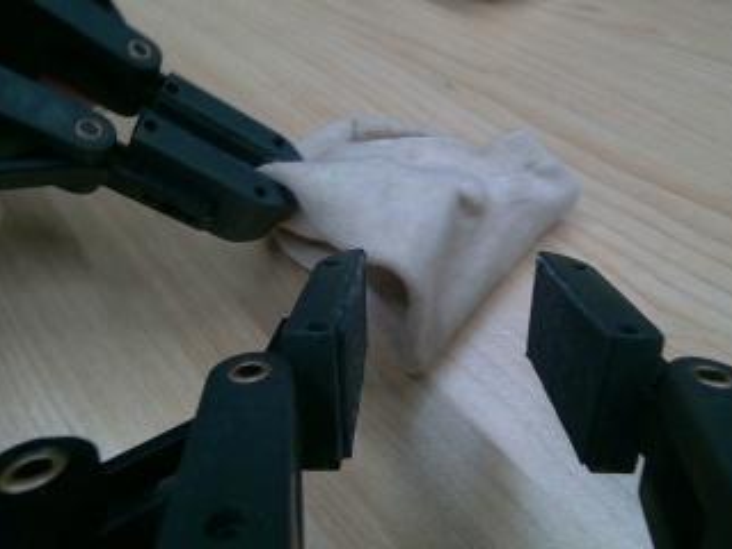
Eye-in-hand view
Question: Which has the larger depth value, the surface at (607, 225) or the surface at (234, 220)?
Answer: The surface at (607, 225).

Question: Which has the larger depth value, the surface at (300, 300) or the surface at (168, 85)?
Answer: The surface at (168, 85).

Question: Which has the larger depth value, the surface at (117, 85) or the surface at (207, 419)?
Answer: The surface at (117, 85).

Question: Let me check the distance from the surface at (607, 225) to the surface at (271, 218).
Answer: 0.113 meters.

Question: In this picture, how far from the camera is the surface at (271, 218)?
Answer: 0.120 meters.

